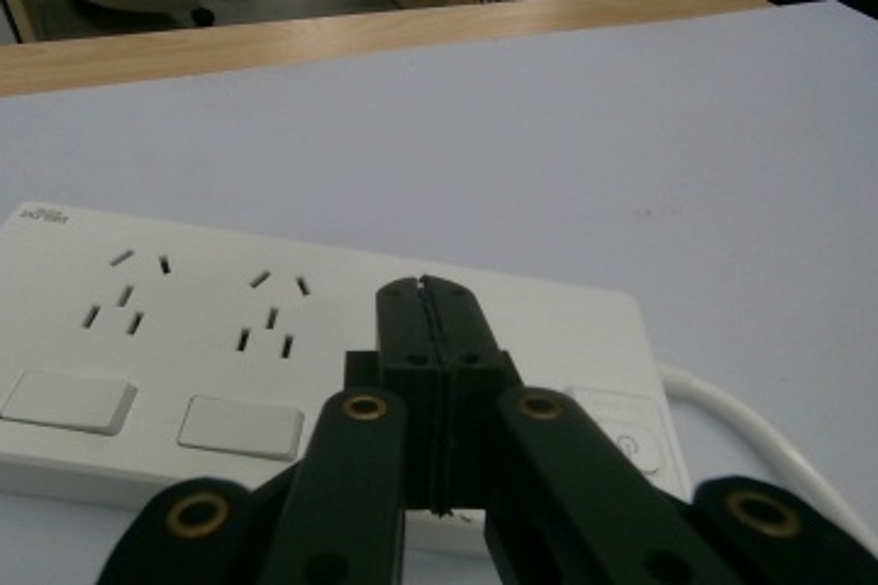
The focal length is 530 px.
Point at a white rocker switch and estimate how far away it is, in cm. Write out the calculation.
Pixel: (62, 400)
Edges: (13, 393), (127, 410)
Apparent size = √((127 - 13)² + (410 - 393)²) = 115 px
True size ≈ 2.9 cm
Depth = focal length · true size / apparent size = 530 · 2.9 / 115 = 13.4 cm
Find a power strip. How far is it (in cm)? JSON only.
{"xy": [120, 366], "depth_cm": 14.2}
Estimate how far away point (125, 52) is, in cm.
32.6
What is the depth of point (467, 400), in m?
0.079
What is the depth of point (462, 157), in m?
0.265
